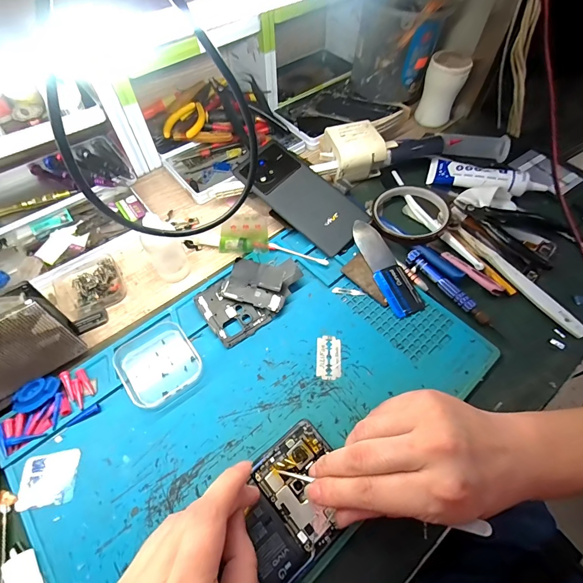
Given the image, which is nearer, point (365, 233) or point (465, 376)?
point (465, 376)

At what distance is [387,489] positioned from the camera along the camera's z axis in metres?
0.194

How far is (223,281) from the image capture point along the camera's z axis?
1.122 feet

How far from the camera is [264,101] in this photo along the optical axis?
50.3 cm

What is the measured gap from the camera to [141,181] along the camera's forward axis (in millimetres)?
453

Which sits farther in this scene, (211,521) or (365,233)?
(365,233)

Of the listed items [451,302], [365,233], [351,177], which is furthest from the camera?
[351,177]

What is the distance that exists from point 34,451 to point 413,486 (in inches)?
11.34

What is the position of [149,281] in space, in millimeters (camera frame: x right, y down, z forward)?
(-155, -11, 365)

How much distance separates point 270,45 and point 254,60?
36 mm

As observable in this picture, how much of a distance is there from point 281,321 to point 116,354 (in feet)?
0.507

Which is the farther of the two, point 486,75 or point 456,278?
point 486,75

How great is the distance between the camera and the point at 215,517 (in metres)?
0.182

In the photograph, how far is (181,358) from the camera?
309mm

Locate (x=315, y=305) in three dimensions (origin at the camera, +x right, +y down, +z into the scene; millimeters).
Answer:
(25, 14, 342)

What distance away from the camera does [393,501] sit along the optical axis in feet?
0.626

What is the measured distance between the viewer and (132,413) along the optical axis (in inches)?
11.19

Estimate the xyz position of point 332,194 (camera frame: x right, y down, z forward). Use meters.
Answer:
(0.049, -0.116, 0.400)

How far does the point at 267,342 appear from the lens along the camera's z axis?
1.055 ft

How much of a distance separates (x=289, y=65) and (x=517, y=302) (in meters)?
0.555

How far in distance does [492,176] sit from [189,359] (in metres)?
0.412

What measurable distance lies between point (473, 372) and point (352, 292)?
133mm

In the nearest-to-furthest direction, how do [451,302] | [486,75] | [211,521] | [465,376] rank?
[211,521] → [465,376] → [451,302] → [486,75]
